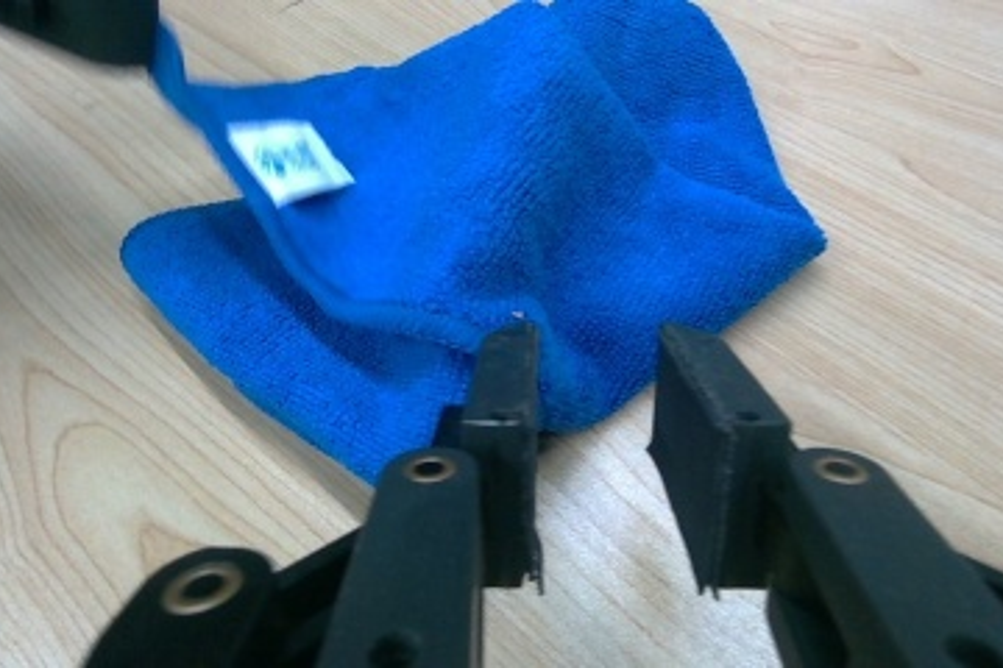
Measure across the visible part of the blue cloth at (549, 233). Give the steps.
Real span ~ 19.1 cm
Opposite edges: (127, 267), (807, 213)
Span in the image = sqrt((807 - 127)**2 + (267 - 213)**2) = 682 px
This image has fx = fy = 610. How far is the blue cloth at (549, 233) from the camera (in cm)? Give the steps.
Depth = focal length * real span / span in the image = 610 * 19.1 / 682 = 17.1 cm
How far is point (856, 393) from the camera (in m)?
0.15
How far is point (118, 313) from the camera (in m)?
0.18
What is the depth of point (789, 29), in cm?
24.5
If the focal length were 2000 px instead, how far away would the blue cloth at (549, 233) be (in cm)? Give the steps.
Depth = focal length * real span / span in the image = 2000 * 19.1 / 682 = 56.0 cm
